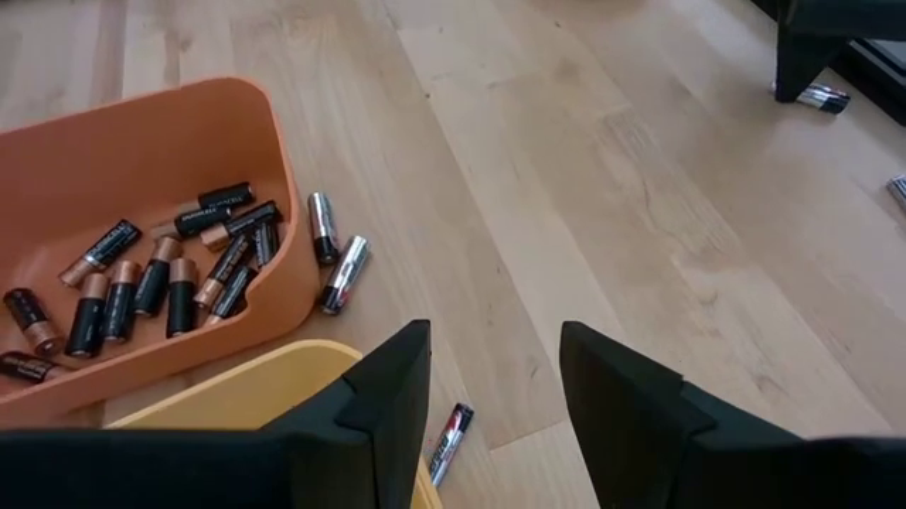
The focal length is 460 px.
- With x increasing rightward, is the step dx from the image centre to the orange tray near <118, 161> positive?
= no
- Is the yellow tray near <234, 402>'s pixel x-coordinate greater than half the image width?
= no
